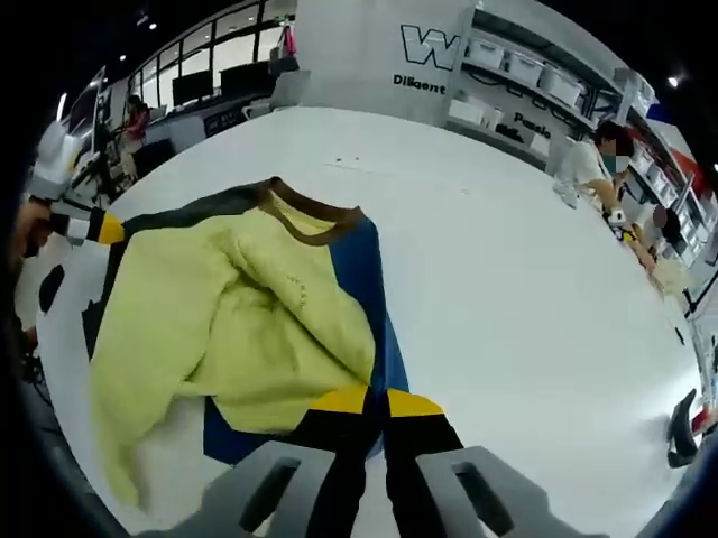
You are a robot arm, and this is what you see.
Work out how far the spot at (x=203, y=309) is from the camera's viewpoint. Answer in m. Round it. approximately 0.13 m
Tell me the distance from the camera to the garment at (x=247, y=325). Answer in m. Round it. approximately 0.14 m
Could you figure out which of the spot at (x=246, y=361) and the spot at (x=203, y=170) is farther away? the spot at (x=203, y=170)
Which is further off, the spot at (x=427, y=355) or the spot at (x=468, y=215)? the spot at (x=468, y=215)
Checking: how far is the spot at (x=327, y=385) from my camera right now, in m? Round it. approximately 0.11 m
